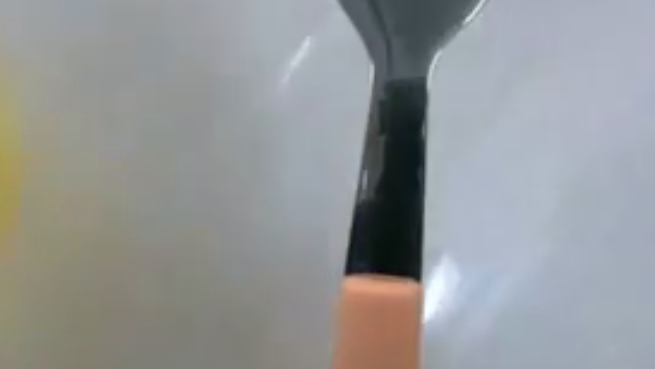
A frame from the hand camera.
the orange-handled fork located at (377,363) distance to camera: 94 mm
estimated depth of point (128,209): 199 mm
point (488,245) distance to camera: 210 mm
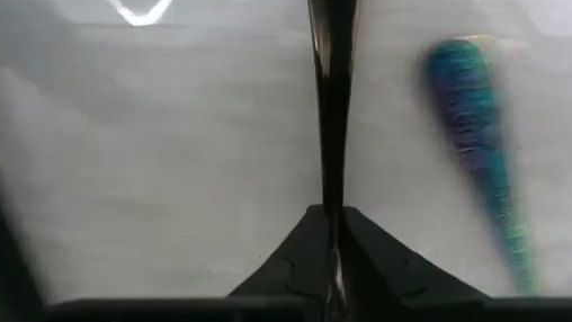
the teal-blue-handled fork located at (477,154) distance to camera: 97 mm
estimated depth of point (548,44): 81 mm
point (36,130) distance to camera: 128 mm
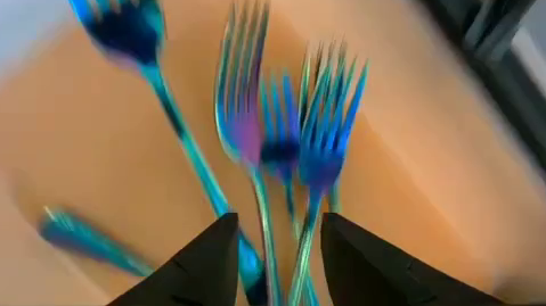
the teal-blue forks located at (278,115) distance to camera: 188 mm
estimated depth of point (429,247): 221 mm
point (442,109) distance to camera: 207 mm
